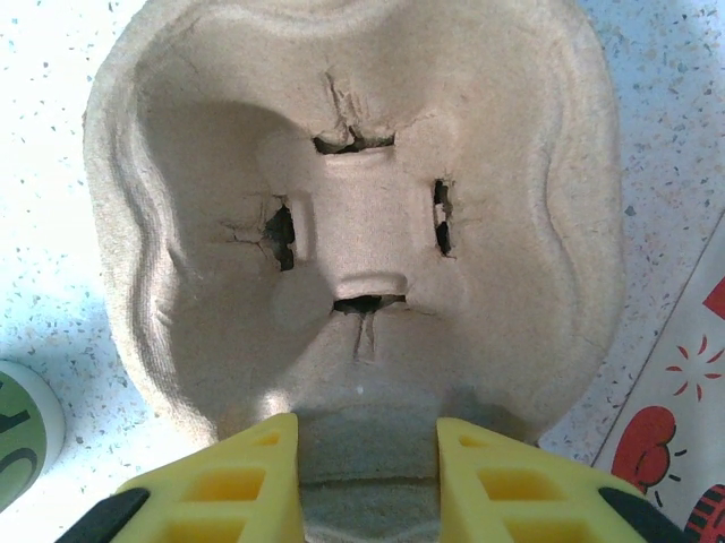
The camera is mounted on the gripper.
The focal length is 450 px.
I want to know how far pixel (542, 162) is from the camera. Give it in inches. roughly 3.3 in
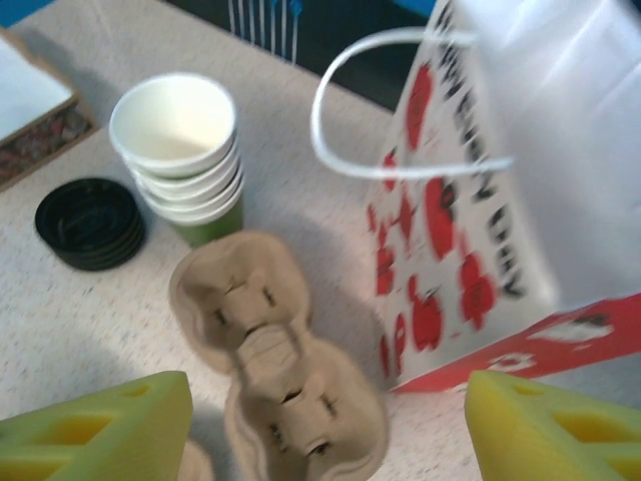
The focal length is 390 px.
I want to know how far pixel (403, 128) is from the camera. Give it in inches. roughly 12.3 in
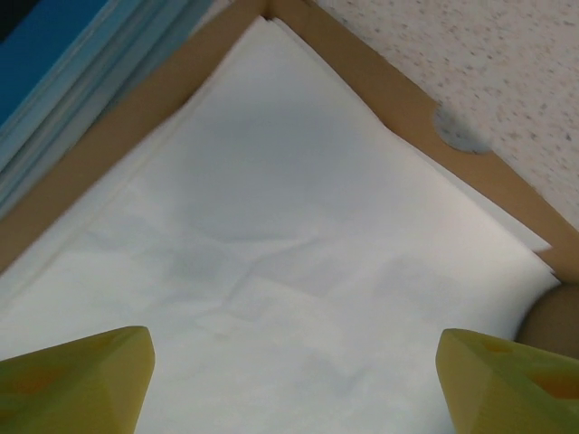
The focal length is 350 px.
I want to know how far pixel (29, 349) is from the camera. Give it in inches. roughly 5.2 in
